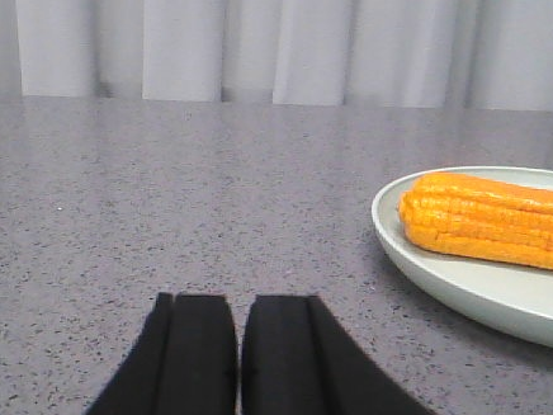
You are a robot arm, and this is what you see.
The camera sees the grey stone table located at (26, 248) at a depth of 0.348 metres.
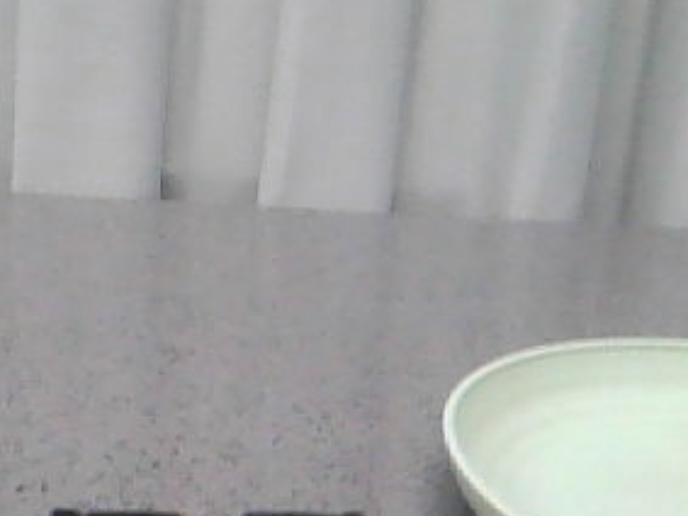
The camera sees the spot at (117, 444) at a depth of 0.382 metres.
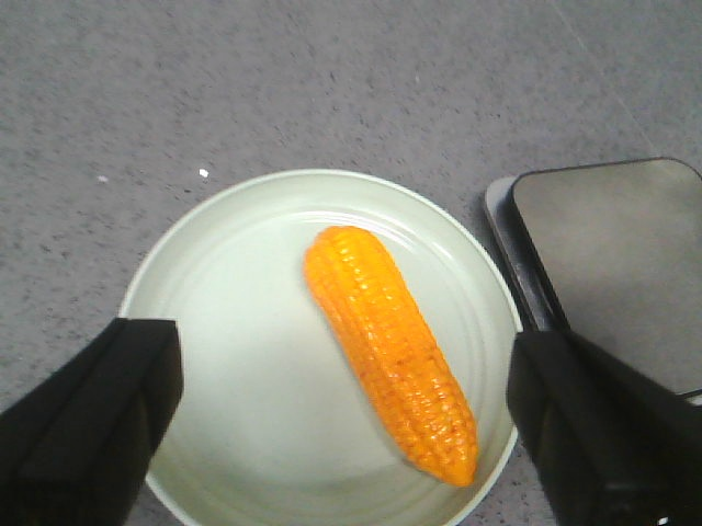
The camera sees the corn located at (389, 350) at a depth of 0.248 metres.
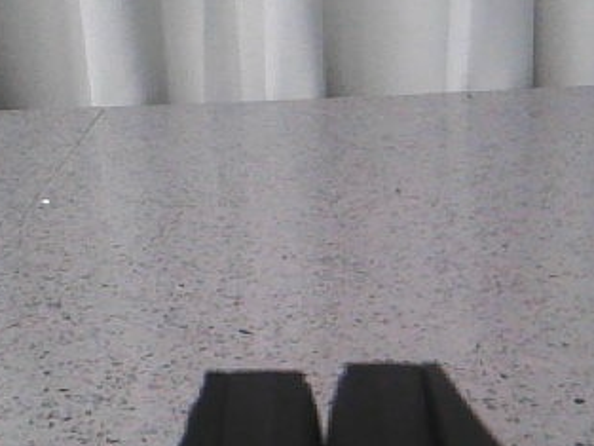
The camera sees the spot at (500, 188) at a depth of 0.505 metres.
